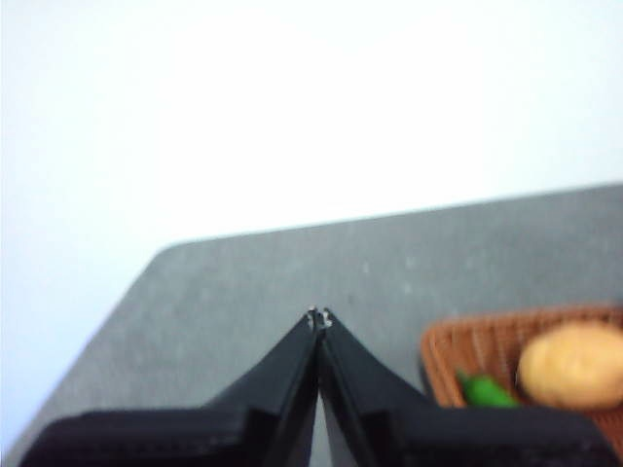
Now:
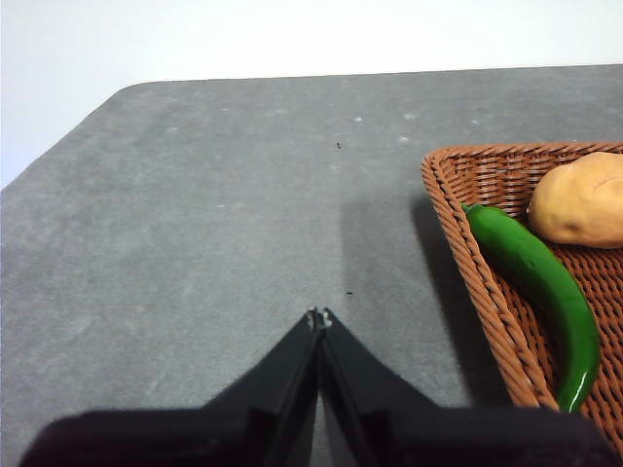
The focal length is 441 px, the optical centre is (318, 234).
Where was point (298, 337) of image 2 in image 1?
on the gripper
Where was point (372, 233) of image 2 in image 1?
hidden
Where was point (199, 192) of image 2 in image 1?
[232, 362]
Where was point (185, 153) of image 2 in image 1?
[218, 319]
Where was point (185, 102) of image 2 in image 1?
[214, 262]
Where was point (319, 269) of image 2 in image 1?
hidden
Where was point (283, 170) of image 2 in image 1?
hidden
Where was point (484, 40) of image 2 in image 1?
[469, 181]
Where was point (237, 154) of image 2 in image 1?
[262, 317]
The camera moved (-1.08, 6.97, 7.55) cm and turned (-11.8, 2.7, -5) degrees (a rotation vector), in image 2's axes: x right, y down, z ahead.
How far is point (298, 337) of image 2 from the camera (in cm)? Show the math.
Same point in image 1: it moves with the camera, so can't triangulate
Depth ≈ 10.9 cm
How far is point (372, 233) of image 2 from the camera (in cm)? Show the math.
Same point in image 1: hidden, so can't triangulate
Depth ≈ 36.0 cm
